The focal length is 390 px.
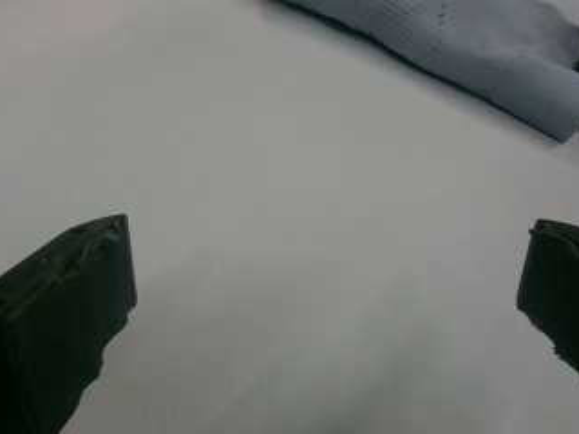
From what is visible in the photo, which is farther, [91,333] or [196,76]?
[196,76]

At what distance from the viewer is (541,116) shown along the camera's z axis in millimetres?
249

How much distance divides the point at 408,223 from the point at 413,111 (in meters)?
0.10

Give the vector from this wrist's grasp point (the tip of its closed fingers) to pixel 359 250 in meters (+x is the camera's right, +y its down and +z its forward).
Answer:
(0.022, 0.008, 0.066)

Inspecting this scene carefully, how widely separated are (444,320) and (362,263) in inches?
1.60

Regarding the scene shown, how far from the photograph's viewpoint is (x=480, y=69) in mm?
260

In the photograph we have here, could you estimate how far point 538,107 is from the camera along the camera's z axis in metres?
0.25

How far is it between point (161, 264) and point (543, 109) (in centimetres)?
24.6

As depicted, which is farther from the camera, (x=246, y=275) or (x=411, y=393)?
(x=246, y=275)

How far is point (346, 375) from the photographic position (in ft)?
0.47

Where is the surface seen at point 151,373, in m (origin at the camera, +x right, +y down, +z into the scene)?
(-0.049, 0.055, 0.138)

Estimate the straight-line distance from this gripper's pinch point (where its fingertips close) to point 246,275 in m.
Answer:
0.06

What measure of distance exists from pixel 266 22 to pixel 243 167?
17.6 centimetres

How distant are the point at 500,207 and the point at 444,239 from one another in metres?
0.04

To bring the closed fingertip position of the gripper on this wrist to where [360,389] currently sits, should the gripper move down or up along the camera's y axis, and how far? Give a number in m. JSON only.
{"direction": "down", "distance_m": 0.054}

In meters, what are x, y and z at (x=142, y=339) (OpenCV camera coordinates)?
(-0.055, 0.045, 0.145)

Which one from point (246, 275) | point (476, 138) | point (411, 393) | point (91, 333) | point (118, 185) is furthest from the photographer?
point (476, 138)

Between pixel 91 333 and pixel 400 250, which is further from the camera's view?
pixel 400 250

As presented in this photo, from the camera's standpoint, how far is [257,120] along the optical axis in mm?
237

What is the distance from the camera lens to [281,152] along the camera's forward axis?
219 millimetres

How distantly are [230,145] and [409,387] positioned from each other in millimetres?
150

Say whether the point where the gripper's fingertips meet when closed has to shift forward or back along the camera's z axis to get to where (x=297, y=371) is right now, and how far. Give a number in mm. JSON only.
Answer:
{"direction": "forward", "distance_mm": 29}

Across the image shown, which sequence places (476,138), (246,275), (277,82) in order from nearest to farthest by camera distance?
(246,275)
(476,138)
(277,82)

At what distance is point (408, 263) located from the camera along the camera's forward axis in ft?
0.58

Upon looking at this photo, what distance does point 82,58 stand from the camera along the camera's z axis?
0.876 ft

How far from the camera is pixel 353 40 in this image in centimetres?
31.3

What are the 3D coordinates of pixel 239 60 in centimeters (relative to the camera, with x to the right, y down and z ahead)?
(-3.6, -11.2, 28.1)
